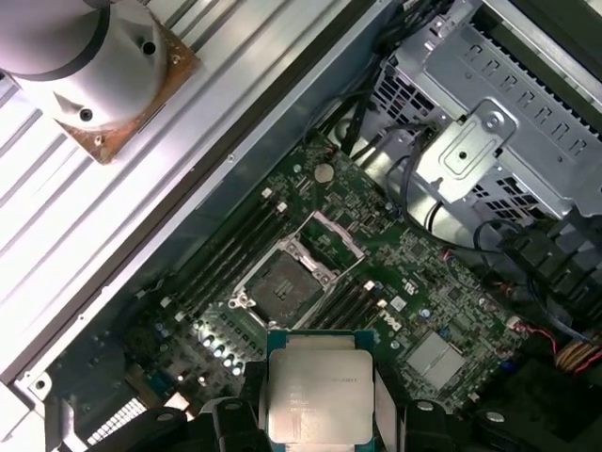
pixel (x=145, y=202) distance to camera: 40.8cm
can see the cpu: Yes
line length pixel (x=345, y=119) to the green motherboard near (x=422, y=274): 18.2cm
